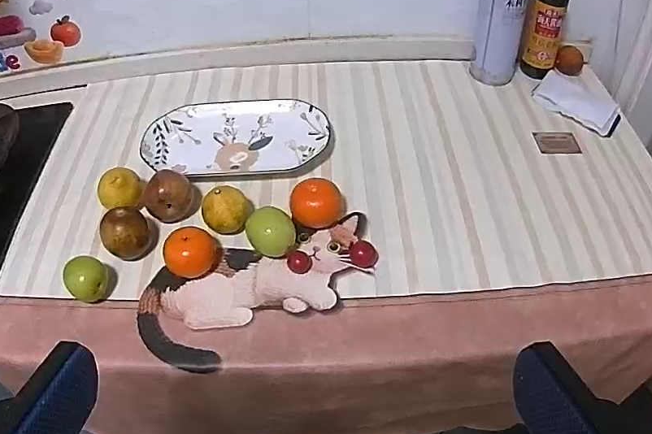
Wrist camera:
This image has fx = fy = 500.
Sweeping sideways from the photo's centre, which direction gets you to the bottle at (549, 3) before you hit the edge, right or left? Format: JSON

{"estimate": "right"}

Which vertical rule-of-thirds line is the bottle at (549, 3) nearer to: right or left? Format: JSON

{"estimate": "right"}

